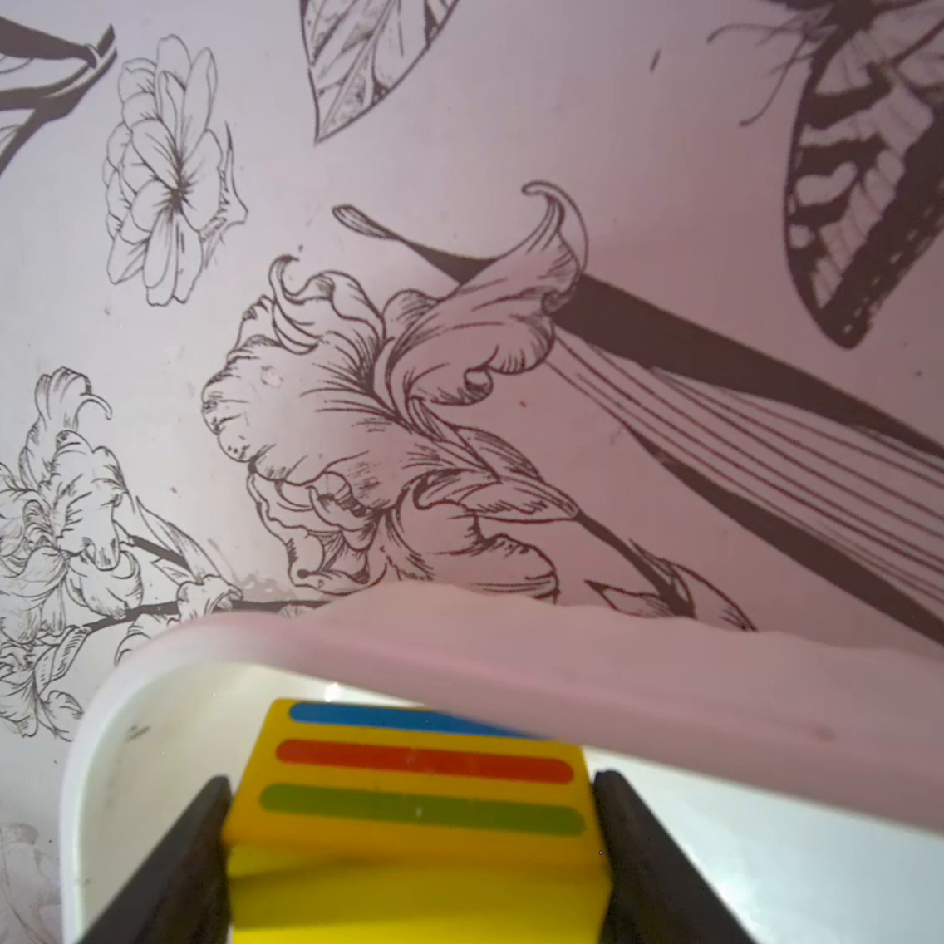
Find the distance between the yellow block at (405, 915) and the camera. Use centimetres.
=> 8.0 cm
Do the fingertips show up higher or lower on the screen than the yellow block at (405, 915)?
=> higher
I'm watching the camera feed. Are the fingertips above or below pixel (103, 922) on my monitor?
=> above
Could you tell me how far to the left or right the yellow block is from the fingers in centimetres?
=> left: 0.1 cm
